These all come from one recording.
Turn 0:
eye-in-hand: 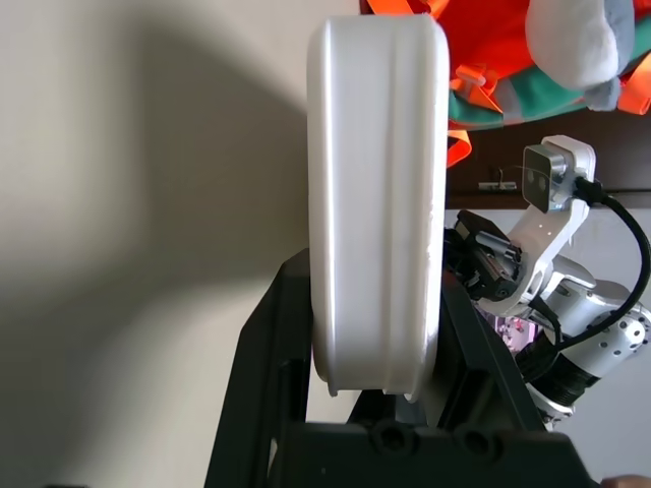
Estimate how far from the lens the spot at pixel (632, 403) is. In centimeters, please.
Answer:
139.1 centimeters
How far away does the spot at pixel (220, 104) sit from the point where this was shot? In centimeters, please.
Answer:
15.3 centimeters
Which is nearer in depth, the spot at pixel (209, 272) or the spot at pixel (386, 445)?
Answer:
the spot at pixel (386, 445)
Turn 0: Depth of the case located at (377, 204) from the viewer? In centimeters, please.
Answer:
8.1 centimeters
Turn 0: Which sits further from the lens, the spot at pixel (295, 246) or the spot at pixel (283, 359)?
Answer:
the spot at pixel (295, 246)
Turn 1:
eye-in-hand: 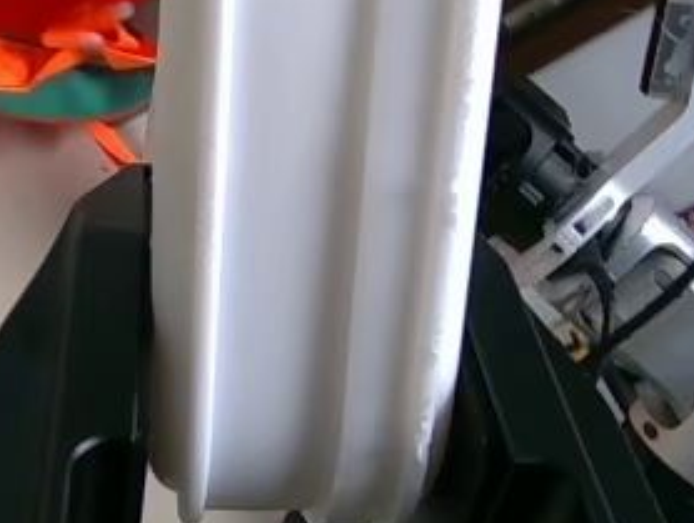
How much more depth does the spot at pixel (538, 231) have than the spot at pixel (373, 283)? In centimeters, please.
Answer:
32.4 centimeters
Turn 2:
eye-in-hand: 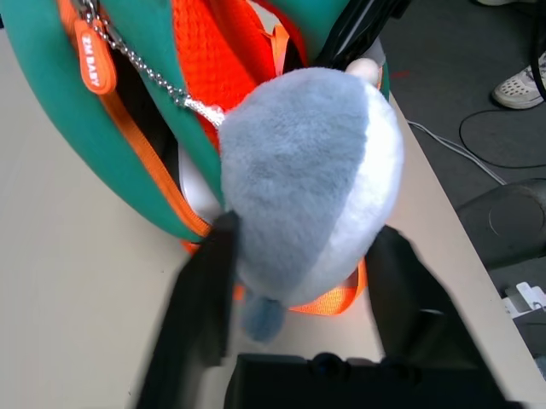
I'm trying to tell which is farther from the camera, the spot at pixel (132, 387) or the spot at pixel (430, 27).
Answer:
the spot at pixel (430, 27)
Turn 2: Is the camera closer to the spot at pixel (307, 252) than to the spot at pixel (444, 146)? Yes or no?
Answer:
yes
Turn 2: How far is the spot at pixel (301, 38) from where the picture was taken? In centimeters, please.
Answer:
14.9 centimeters
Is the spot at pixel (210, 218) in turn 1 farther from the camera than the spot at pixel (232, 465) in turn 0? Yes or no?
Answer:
yes
